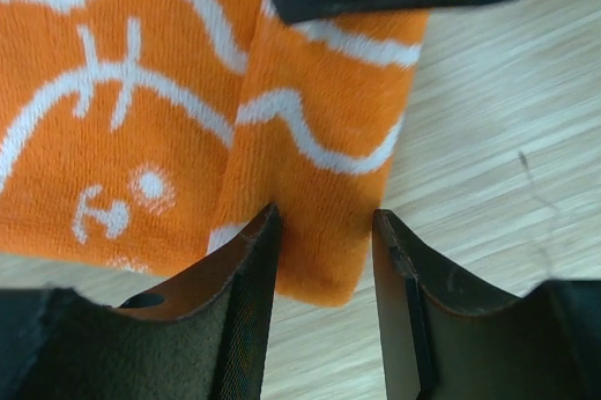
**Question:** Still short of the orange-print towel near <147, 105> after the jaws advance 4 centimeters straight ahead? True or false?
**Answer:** False

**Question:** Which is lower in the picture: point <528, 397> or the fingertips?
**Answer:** Point <528, 397>

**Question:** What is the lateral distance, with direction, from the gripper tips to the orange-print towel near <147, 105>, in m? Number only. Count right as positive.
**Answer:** -0.06

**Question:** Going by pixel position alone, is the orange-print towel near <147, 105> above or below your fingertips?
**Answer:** Above

